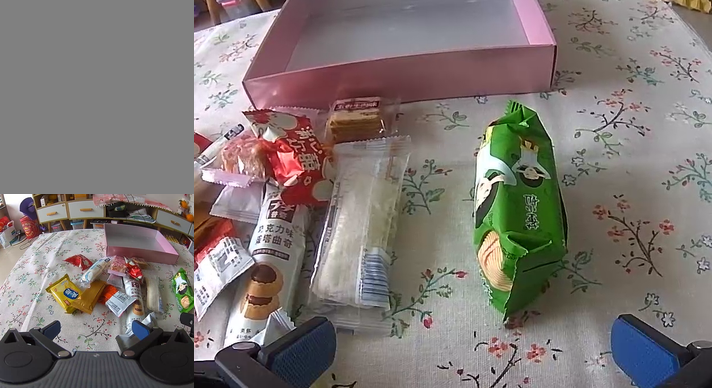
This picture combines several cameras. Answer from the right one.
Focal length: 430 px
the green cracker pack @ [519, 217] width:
4.6 cm
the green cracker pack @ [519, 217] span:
11.9 cm
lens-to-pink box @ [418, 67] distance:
30.2 cm
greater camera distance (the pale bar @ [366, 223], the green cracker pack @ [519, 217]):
The pale bar
